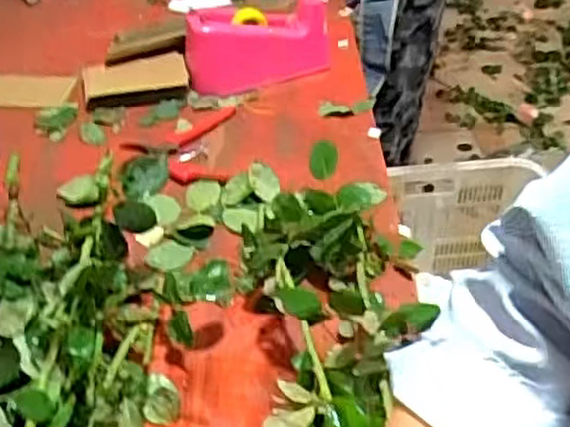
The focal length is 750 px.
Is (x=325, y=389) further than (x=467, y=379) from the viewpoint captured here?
Yes

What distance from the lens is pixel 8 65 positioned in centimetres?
122.4

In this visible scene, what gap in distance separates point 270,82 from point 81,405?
0.65 meters

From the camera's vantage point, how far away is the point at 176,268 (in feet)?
2.68

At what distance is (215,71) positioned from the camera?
3.527ft

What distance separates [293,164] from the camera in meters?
0.95

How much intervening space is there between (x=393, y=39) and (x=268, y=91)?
1.737 ft

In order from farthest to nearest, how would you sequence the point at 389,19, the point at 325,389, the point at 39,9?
1. the point at 389,19
2. the point at 39,9
3. the point at 325,389

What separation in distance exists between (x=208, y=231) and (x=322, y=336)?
0.19 metres

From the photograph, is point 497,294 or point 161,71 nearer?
point 497,294

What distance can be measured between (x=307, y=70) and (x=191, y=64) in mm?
189

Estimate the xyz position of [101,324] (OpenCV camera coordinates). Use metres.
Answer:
(-0.179, 0.109, 0.711)

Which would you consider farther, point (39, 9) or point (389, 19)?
point (389, 19)

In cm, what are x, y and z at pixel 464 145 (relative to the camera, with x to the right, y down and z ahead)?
(56.6, -21.4, 245.5)

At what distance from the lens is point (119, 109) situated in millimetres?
1034

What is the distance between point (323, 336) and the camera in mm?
741

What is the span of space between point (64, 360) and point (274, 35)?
0.64m

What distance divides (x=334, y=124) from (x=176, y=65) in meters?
0.25

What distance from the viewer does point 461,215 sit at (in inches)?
71.22

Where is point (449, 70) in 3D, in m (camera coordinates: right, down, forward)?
(0.596, -0.525, 2.831)

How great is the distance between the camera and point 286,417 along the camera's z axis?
0.52 m

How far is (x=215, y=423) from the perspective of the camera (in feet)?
2.19

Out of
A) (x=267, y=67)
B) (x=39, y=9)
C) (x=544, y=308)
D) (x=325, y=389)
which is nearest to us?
(x=544, y=308)
